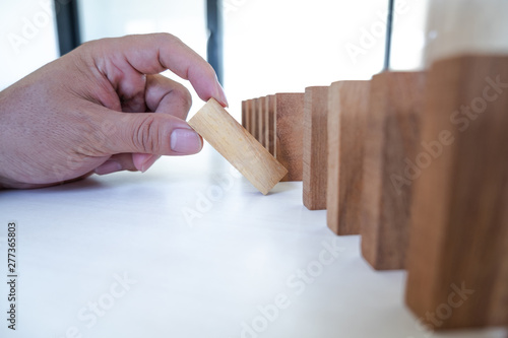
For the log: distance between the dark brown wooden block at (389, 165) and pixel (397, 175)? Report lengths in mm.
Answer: 5 millimeters
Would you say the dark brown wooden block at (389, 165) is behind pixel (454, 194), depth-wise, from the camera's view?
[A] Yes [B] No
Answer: A
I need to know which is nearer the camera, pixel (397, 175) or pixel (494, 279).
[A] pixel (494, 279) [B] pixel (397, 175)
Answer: A
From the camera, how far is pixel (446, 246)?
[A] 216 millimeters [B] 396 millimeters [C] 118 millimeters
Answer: C
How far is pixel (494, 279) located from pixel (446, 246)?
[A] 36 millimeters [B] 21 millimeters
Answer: B
